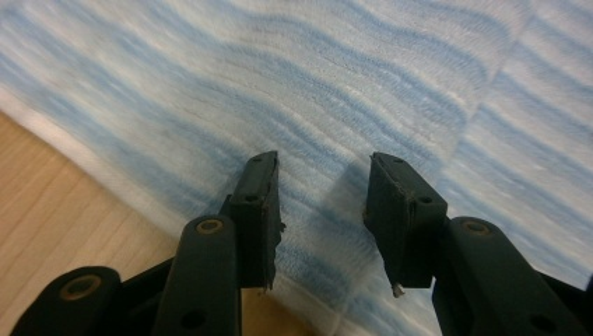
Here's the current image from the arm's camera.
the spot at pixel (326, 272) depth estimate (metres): 0.120
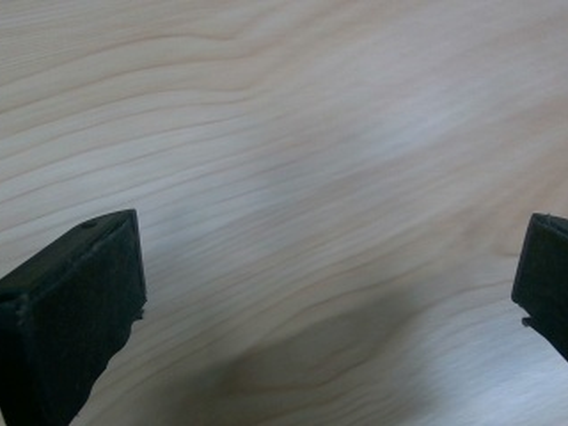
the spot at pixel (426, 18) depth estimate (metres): 0.163
